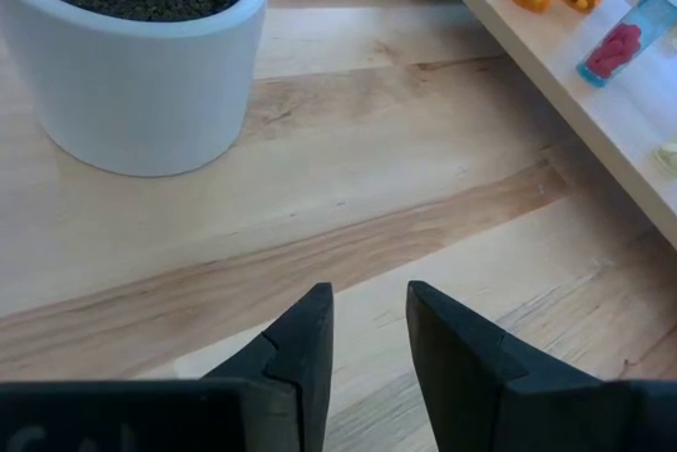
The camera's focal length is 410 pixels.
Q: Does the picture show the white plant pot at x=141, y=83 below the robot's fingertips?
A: no
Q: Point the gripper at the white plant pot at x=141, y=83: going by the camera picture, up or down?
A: up
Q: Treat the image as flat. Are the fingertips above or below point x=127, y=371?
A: above
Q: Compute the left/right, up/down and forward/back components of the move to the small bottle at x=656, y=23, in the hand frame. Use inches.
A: right: 6.8, up: 3.5 and forward: 6.2
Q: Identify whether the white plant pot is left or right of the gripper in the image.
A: left
